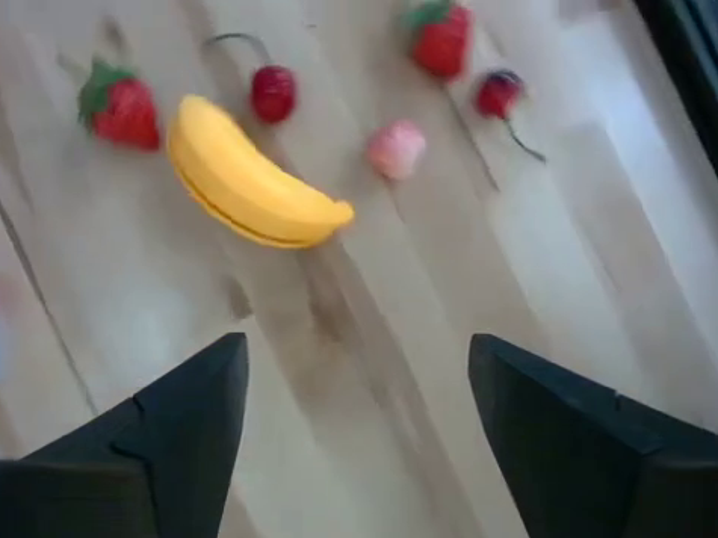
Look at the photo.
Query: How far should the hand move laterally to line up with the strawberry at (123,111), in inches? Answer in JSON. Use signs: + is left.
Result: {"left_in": 3.9}
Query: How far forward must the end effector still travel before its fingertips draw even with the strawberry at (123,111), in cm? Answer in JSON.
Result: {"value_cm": 12.8}
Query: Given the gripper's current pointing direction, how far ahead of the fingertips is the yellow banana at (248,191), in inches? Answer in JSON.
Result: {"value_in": 4.7}
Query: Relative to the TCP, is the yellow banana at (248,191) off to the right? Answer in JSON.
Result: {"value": false}
